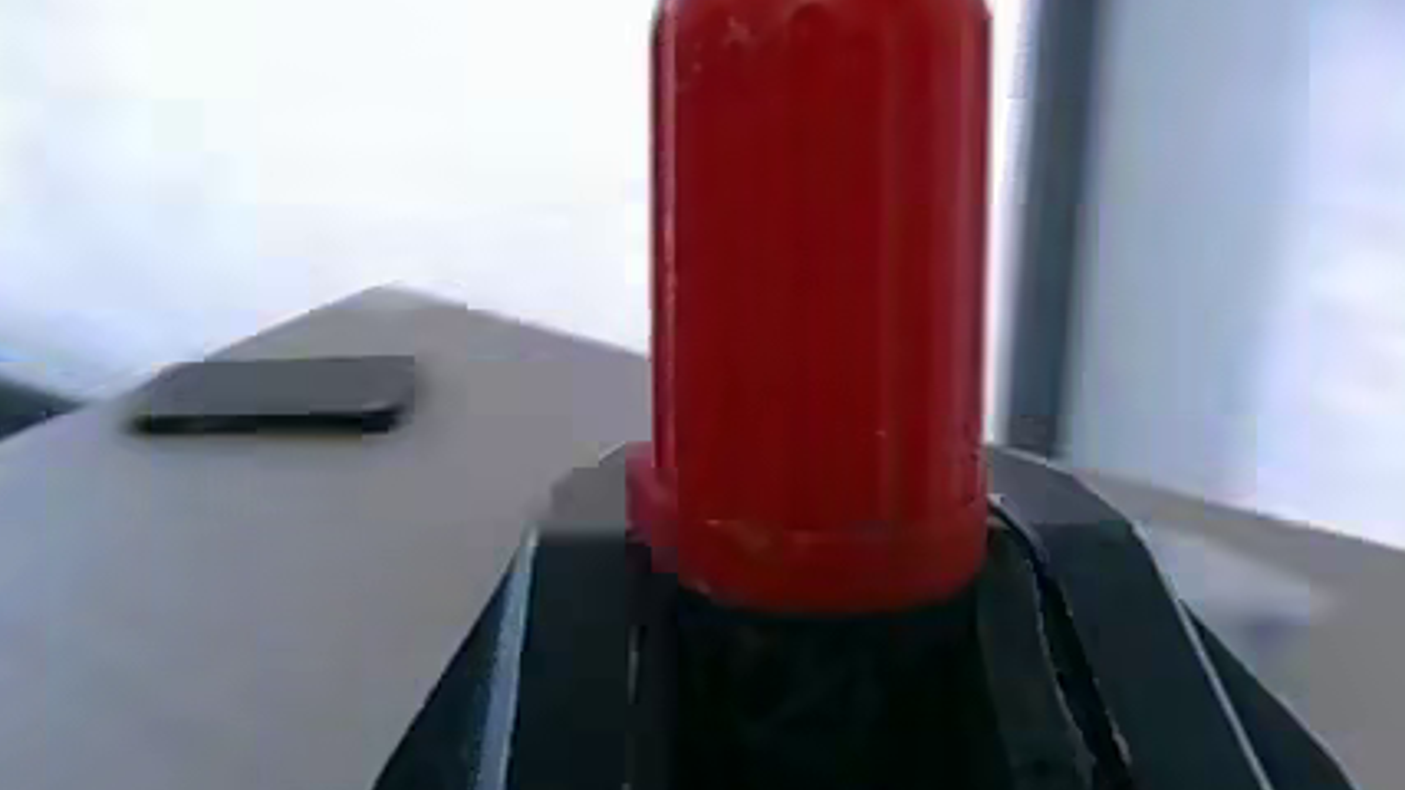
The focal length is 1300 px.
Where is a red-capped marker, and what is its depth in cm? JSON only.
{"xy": [817, 281], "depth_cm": 6.5}
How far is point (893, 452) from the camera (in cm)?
6.7
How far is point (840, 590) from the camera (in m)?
0.067
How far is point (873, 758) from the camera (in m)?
0.069
